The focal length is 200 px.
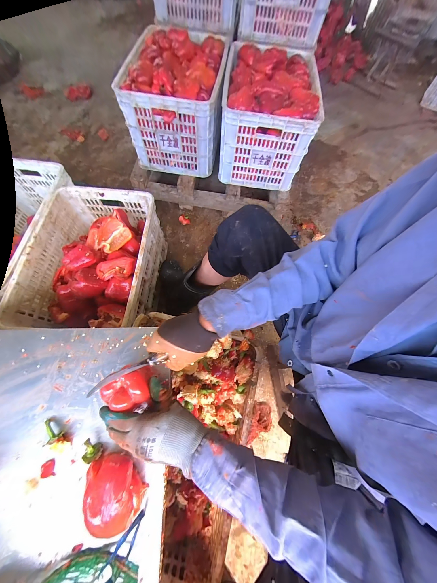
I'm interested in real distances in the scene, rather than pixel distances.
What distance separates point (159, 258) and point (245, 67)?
82.9cm

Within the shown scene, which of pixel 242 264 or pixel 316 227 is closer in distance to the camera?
pixel 242 264

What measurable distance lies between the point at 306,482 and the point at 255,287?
0.275 metres

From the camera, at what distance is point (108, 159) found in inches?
47.12

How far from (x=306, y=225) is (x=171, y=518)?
1.231 meters

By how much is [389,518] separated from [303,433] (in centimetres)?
16.9

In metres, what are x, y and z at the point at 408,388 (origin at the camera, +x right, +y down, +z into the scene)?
(0.178, 0.091, 0.187)

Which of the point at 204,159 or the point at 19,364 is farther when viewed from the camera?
the point at 204,159

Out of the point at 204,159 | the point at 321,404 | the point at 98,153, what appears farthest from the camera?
the point at 98,153

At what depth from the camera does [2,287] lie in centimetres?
57.2

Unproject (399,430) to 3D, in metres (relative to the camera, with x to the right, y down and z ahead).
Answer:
(0.192, 0.148, 0.212)

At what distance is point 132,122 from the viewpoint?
2.502ft

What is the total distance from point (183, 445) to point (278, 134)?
954 millimetres

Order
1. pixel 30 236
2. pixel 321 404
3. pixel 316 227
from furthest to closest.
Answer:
pixel 316 227 → pixel 30 236 → pixel 321 404

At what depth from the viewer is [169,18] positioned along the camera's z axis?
2.718 feet

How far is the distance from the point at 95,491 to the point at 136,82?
1131 mm

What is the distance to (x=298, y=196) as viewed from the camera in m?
1.157

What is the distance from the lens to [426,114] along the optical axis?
61.59 inches

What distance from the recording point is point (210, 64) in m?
0.829

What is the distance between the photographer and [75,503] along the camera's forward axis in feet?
1.110

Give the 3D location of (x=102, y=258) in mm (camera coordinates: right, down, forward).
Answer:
(-399, -113, 688)

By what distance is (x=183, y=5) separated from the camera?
0.822 meters

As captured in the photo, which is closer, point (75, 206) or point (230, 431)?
point (230, 431)
